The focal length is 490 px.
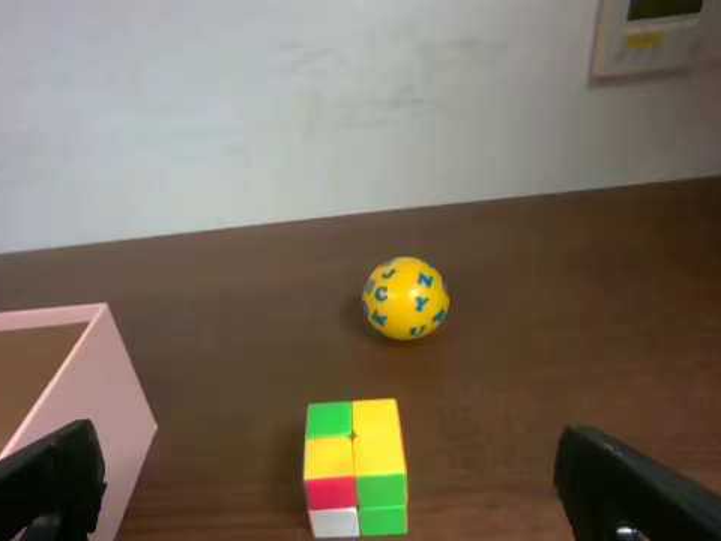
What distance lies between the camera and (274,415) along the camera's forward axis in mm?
334

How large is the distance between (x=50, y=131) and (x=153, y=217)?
0.15 metres

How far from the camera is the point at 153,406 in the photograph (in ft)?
1.14

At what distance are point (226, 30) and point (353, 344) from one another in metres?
0.36

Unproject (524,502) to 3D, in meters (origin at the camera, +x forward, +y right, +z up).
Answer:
(0.267, 0.089, -0.126)

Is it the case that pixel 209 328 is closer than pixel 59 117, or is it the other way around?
pixel 209 328

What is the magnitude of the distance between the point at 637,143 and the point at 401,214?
12.06 inches

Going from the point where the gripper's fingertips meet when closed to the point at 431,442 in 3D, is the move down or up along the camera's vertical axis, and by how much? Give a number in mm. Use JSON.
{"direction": "down", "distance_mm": 73}

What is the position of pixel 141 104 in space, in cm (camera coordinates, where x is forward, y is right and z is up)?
(53.9, -24.9, 18.9)

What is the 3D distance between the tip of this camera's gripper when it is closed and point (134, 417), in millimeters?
242

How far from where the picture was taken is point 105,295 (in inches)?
19.37

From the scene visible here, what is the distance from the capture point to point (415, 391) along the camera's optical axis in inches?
13.65

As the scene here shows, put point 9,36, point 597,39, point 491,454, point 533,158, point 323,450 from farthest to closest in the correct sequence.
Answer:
point 533,158 → point 597,39 → point 9,36 → point 491,454 → point 323,450

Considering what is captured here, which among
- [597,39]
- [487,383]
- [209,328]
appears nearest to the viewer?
[487,383]

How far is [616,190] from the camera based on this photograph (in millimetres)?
642

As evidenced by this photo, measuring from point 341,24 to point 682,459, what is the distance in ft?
1.59

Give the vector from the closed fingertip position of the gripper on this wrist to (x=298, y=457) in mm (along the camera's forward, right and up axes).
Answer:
(207, -34, -82)

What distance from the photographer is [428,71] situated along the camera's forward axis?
0.55 meters

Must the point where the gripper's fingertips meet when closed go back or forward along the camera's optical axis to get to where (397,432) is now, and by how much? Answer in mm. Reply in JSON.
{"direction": "forward", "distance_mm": 155}

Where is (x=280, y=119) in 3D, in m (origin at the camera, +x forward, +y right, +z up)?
(0.563, -0.094, 0.176)

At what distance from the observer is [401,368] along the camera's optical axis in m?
0.37

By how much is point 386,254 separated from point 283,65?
0.785ft

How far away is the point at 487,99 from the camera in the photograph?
57.6 cm

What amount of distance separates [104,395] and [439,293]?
232 mm

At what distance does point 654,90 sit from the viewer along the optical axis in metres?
0.59

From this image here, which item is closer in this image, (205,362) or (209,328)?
(205,362)

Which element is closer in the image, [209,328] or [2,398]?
[2,398]
